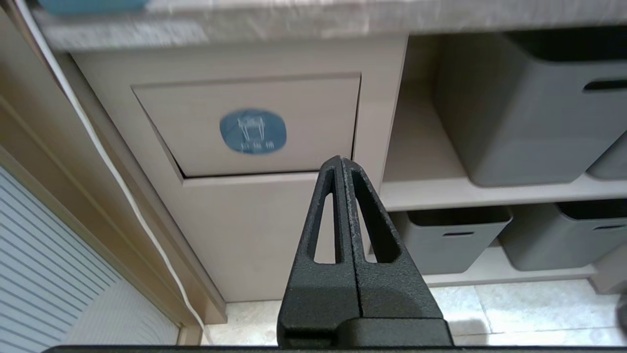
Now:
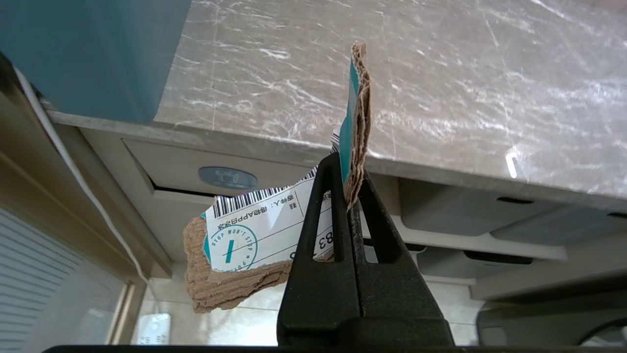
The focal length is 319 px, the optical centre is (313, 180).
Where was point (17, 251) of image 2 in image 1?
[41, 241]
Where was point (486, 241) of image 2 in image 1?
[589, 186]
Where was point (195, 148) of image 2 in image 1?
[207, 81]
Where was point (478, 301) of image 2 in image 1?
[609, 296]
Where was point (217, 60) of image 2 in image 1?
out of view
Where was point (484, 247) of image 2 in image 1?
[592, 192]
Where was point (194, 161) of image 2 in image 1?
[212, 107]
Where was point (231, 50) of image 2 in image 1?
out of view
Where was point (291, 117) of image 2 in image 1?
out of view
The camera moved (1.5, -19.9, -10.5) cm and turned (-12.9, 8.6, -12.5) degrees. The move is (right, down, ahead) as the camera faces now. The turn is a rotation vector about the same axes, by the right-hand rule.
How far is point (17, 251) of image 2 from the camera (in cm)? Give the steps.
Same point in image 1: (41, 241)
Lens distortion: small
Without the rotation = (41, 241) rotated by (12.9, -8.6, 12.5) degrees = (-56, 97)
Parallax in y = 97 − 251 = -154 px
Pixels from centre = 97 − 180 = -83 px
Depth = (focal length × move down − pixels from centre × move ahead) / parallax = (319 × (-19.9) − (-83) × (-10.5)) / (-154) = (-6348.1 − 871.5) / (-154) = -7219.6 / (-154) = 46.9 cm
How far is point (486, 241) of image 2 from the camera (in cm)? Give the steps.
Same point in image 1: (589, 186)
Lens distortion: small
Without the rotation = (589, 186) rotated by (12.9, -8.6, 12.5) degrees = (515, 166)
Parallax in y = 166 − 241 = -75 px
Pixels from centre = 166 − 180 = -14 px
Depth = (focal length × move down − pixels from centre × move ahead) / parallax = (319 × (-19.9) − (-14) × (-10.5)) / (-75) = (-6348.1 − 147) / (-75) = -6495.1 / (-75) = 86.6 cm
